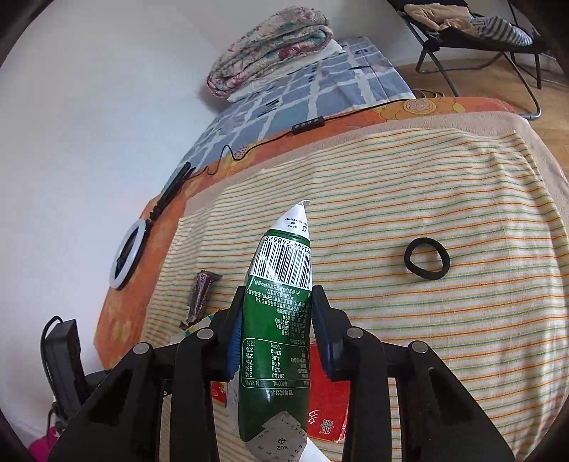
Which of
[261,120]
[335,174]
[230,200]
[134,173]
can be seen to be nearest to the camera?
[335,174]

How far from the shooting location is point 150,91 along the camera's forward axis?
0.786 metres

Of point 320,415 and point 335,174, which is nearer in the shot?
point 320,415

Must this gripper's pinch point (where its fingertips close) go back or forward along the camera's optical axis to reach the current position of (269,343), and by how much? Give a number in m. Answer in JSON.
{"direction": "back", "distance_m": 0.040}

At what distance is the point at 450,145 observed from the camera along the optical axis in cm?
17.5

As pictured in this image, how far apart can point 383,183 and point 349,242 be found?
0.076m

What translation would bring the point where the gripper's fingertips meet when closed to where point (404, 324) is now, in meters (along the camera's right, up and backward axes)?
(0.092, -0.030, -0.005)

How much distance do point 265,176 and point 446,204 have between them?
0.802 ft

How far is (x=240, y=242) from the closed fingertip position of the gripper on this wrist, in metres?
0.163

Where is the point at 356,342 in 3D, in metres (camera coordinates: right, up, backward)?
(0.028, -0.039, -0.069)

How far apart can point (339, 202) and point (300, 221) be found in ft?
0.399

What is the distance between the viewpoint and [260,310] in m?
0.098

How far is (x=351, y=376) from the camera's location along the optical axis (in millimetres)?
60

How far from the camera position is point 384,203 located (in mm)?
195

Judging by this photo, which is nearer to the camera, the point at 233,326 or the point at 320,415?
the point at 233,326

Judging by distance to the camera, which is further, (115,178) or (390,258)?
(115,178)

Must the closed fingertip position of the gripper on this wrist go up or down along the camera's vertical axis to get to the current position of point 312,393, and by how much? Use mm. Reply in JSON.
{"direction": "down", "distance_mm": 76}

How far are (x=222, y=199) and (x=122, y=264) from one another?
0.501 meters

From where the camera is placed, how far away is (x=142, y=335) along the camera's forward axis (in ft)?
1.003

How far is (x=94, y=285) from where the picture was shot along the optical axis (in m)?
0.581

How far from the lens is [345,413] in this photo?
107 mm

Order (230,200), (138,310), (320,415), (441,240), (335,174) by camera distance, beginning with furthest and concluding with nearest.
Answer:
1. (138,310)
2. (230,200)
3. (335,174)
4. (441,240)
5. (320,415)

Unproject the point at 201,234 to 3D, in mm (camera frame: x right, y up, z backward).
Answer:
(-124, 2, -334)

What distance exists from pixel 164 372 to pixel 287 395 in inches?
2.12

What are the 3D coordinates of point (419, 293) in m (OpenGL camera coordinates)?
(0.107, -0.044, -0.139)

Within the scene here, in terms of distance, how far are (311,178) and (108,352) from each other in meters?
0.666

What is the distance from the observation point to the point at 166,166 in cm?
90.0
